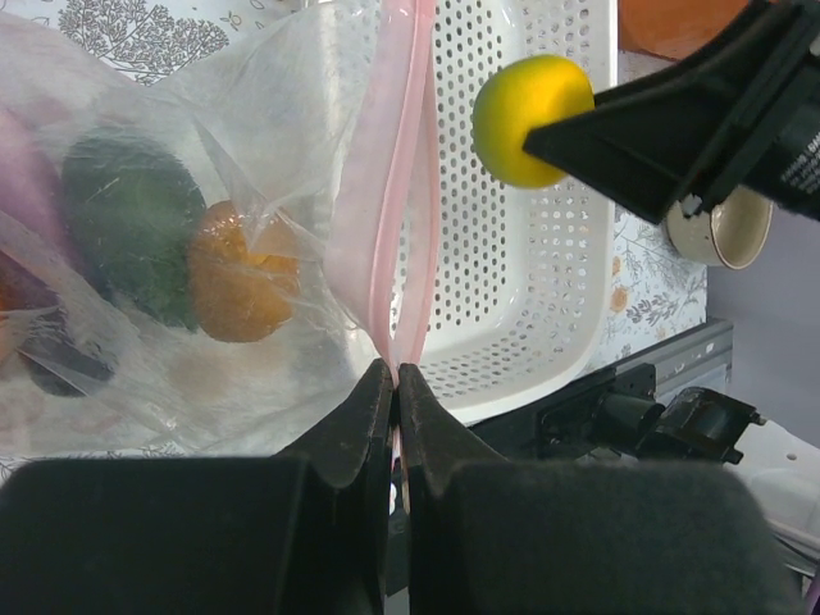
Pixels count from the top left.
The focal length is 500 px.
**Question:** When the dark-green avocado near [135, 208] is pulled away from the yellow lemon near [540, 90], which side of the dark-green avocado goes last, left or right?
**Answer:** right

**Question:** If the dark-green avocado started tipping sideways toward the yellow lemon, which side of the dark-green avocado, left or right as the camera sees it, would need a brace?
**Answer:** right

